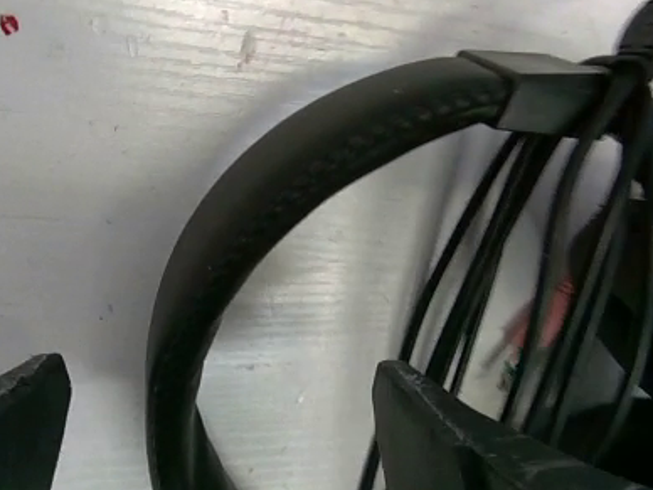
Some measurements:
1. What's the depth of the headband @ 221,310 in this frame? Tell me briefly.
The camera depth at the headband @ 221,310 is 13.3 centimeters.
2. i need the depth for the surface at 229,201
Tell me briefly.
The surface at 229,201 is at a depth of 13.4 centimeters.
3. Need to know the nearer one: the surface at 209,202 or the surface at 435,457. Use a full sentence.
Comparing the surface at 209,202 and the surface at 435,457, the smaller distance from the camera belongs to the surface at 435,457.
